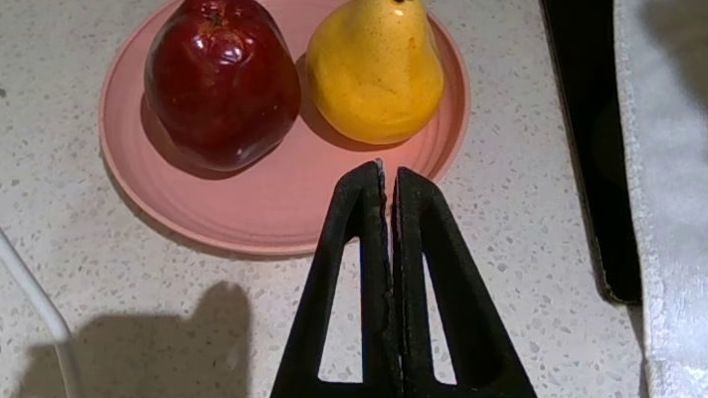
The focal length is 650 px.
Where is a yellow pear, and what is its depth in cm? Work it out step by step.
Position in the image: (376, 64)
Edges: (349, 0), (397, 143)
Span in the image = sqrt((397 - 349)**2 + (143 - 0)**2) = 151 px
Real span ~ 7.4 cm
Distance = focal length * real span / span in the image = 650 * 7.4 / 151 = 31.9 cm
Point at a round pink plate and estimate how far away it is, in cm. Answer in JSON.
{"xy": [275, 200], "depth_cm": 33.4}
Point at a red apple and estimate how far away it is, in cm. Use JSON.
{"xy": [220, 78], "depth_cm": 28.2}
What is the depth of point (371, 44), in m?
0.31
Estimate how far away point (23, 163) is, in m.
0.35
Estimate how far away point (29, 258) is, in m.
0.33
